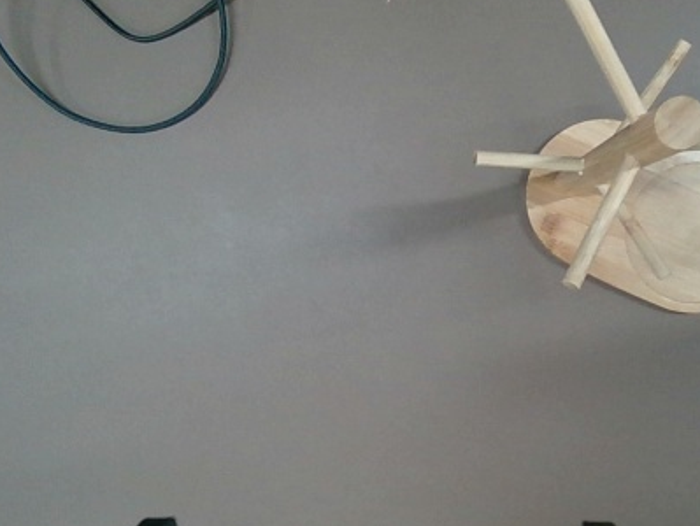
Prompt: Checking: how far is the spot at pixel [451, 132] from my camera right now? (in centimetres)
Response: 59.2cm

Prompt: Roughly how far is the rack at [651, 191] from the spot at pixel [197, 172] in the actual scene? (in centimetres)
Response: 39.5cm

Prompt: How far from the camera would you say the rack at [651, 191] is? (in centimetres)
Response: 55.9cm

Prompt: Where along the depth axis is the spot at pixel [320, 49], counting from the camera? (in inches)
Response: 23.9in

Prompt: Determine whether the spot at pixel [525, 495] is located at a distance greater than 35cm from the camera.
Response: Yes

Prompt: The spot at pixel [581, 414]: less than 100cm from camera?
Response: Yes

